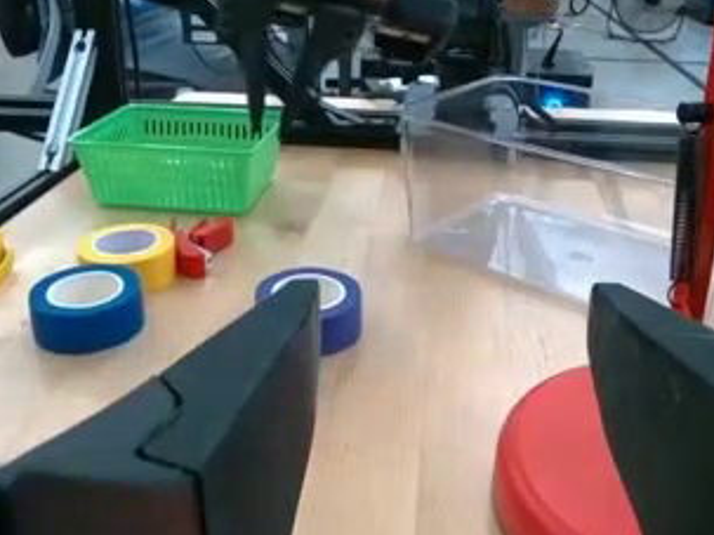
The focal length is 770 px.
<question>Please work out how wide the blue tape roll at (81, 298) is.
Options: 3 centimetres | 6 centimetres | 12 centimetres | 27 centimetres</question>
<answer>6 centimetres</answer>
